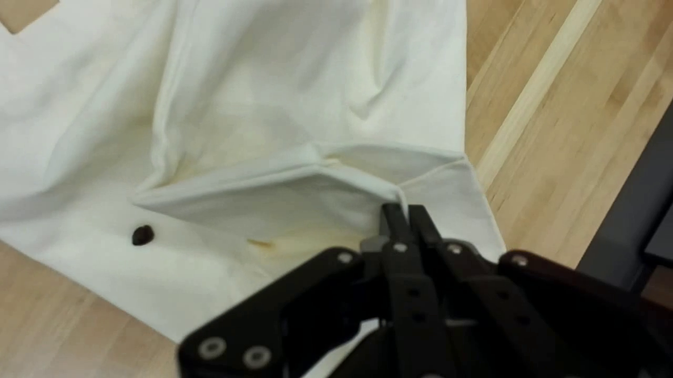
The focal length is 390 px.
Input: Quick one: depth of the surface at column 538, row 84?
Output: ~37.1 cm
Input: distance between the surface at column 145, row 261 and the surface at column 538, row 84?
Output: ~37.1 cm
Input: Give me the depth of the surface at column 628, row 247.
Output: ~209.4 cm
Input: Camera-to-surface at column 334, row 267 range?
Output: ~11.2 cm
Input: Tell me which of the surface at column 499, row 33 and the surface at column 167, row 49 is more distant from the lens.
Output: the surface at column 499, row 33
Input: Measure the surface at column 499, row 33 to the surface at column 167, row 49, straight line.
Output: ~27.3 cm
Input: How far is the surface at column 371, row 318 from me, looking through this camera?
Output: ~12.7 cm
